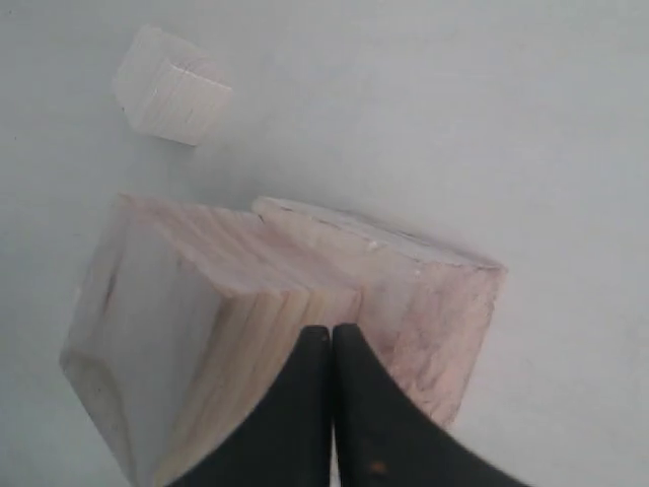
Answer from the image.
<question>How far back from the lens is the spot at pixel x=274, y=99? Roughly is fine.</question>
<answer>Around 0.31 m</answer>
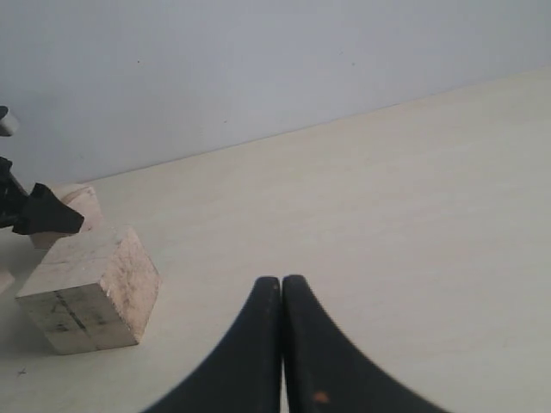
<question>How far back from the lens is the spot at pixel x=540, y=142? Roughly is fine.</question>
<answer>Around 0.49 m</answer>
